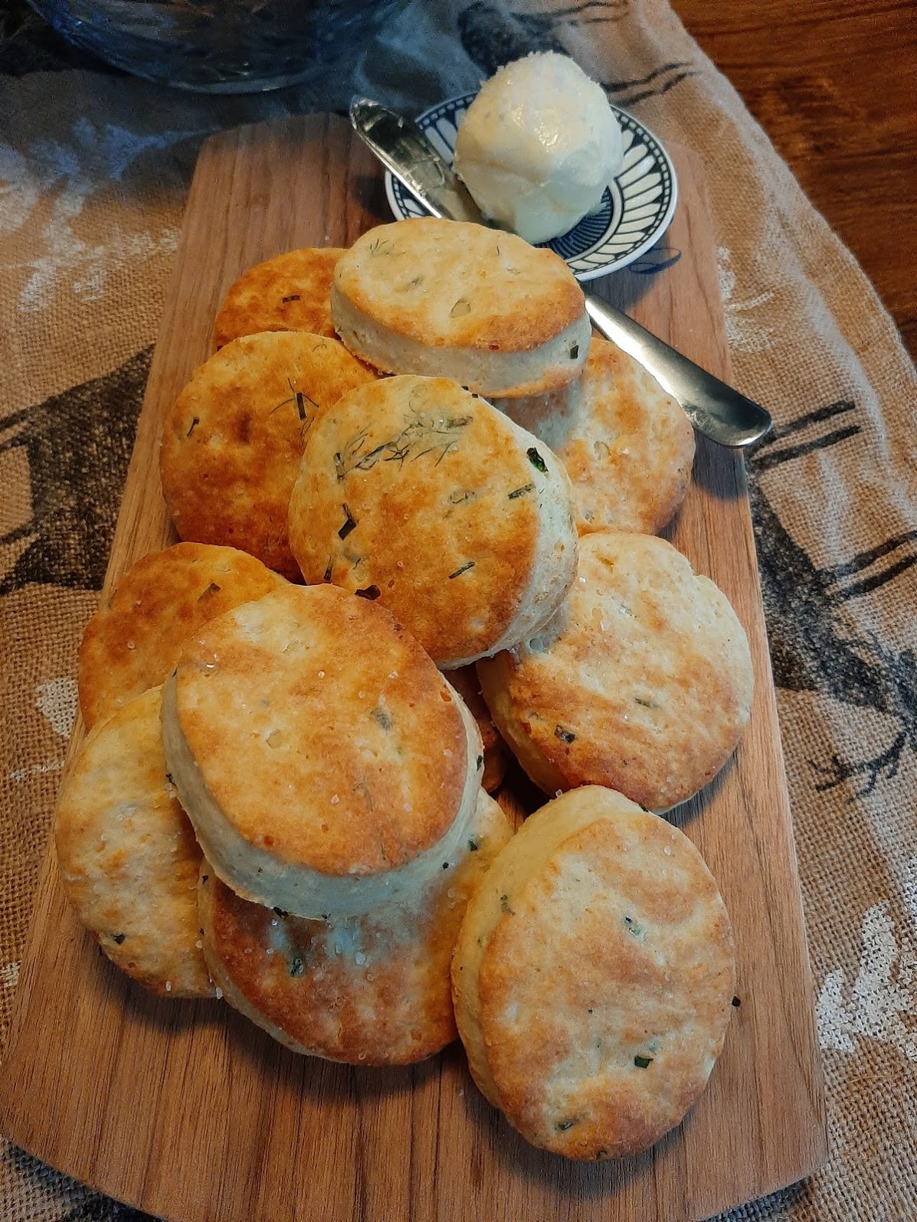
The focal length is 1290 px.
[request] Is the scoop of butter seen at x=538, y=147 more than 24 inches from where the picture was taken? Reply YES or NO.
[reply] NO
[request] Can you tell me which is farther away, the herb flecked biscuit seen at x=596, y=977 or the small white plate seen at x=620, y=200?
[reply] the small white plate
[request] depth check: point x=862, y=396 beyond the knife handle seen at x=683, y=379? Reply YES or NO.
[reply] YES
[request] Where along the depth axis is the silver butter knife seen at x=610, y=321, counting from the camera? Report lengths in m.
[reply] 0.386 metres
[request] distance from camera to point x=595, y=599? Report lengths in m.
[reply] 0.318 metres
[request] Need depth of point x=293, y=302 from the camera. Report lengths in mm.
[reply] 358 millimetres
